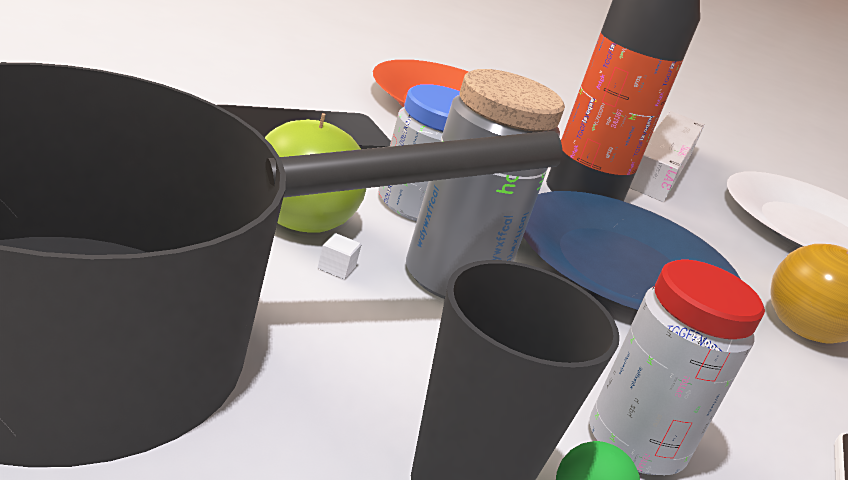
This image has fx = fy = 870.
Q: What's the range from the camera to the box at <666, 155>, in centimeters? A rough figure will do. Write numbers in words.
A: eighty-seven centimetres
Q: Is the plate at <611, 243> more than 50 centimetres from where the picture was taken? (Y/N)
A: Y
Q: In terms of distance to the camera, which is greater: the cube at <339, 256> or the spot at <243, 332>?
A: the cube at <339, 256>
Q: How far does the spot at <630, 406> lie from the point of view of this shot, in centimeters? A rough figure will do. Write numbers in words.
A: forty-eight centimetres
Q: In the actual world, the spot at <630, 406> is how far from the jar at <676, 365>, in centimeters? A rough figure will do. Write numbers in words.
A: four centimetres
